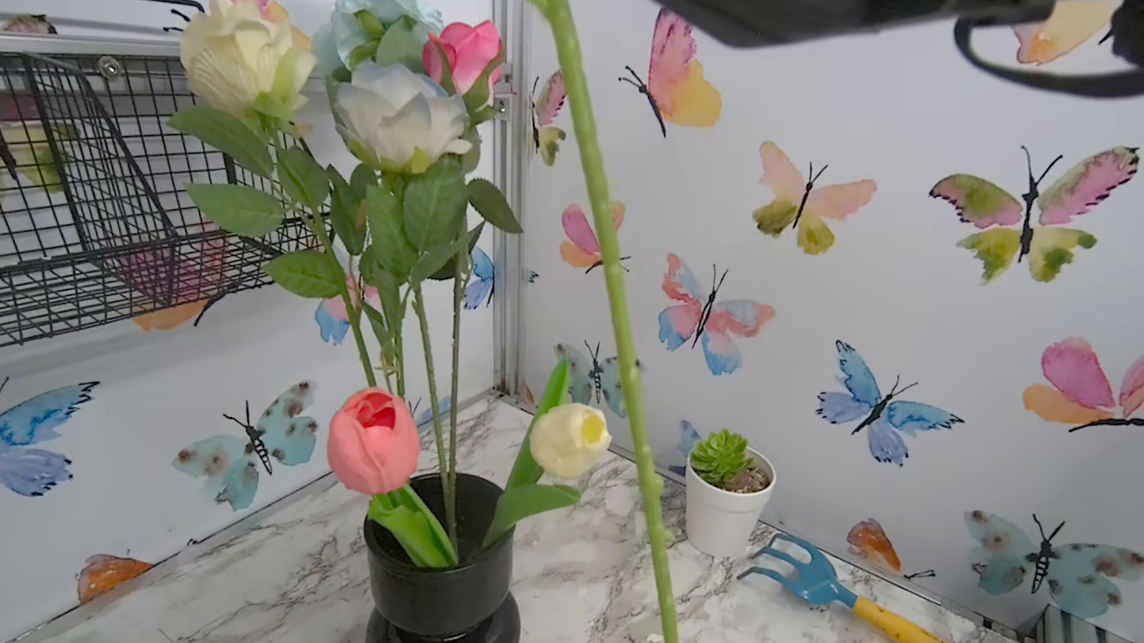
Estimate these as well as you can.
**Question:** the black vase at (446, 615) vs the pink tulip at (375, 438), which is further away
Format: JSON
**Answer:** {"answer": "black vase"}

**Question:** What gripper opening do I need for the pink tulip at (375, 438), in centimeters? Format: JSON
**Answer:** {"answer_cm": 3.3}

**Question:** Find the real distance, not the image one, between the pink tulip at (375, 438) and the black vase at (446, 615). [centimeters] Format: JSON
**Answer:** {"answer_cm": 16.9}

